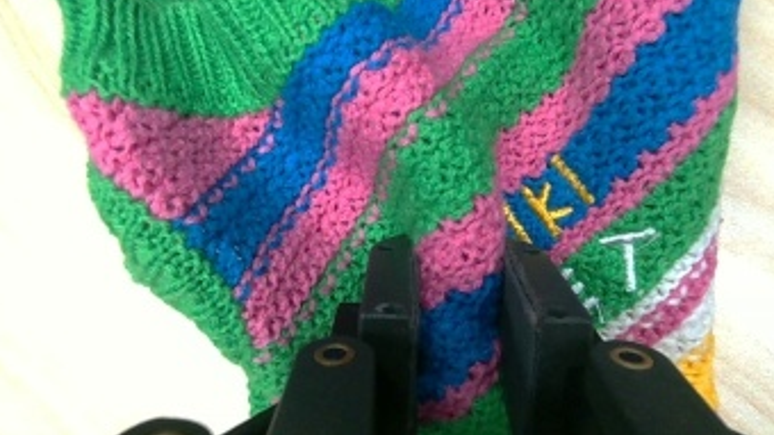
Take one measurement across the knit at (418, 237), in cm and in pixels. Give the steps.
Real span ≈ 11.0 cm
Edge pixels: (117, 237), (715, 237)
Apparent span = 715 - 117 = 598 px
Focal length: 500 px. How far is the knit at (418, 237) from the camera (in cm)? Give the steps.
Depth = focal length · real span / apparent span = 500 · 11.0 / 598 = 9.2 cm
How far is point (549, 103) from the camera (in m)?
0.095
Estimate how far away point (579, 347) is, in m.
0.071
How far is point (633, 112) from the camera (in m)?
0.089
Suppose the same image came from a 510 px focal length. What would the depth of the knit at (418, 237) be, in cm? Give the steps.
Depth = focal length · real span / apparent span = 510 · 11.0 / 598 = 9.4 cm
